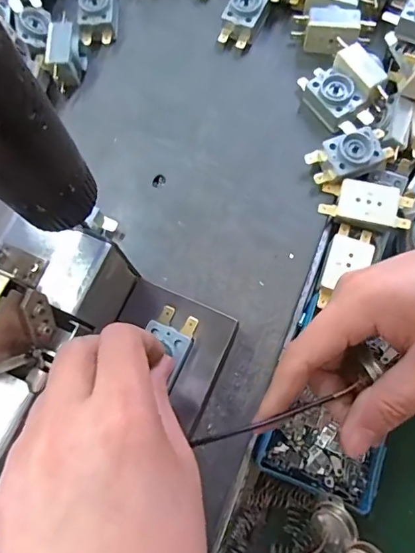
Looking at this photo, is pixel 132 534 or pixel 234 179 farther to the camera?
pixel 234 179

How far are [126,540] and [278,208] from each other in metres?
0.218

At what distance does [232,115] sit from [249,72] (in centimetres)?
4.0

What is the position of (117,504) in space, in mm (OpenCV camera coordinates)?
(-30, 76, 159)

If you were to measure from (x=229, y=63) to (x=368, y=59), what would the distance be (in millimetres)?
103

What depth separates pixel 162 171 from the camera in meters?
0.329

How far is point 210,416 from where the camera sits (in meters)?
0.283

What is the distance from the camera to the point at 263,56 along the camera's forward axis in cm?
34.8

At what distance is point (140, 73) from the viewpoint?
352mm

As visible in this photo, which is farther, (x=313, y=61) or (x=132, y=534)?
(x=313, y=61)

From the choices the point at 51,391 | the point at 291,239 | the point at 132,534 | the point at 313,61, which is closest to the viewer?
the point at 132,534

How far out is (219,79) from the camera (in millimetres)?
343

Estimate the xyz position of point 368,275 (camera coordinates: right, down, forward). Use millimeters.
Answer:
(75, 0, 213)

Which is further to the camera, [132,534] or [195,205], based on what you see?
[195,205]

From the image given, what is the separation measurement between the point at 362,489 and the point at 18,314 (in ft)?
0.731

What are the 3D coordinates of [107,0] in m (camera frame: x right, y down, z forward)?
(-0.077, -0.214, 0.349)

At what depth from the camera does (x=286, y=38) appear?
1.149 ft

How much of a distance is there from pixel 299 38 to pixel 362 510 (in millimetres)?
325

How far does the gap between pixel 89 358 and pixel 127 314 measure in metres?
0.082

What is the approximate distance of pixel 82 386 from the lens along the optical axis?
187 millimetres

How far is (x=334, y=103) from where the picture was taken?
0.311m

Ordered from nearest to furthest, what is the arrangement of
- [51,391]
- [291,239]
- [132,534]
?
[132,534] → [51,391] → [291,239]

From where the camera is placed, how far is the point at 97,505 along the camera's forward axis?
15.9 centimetres
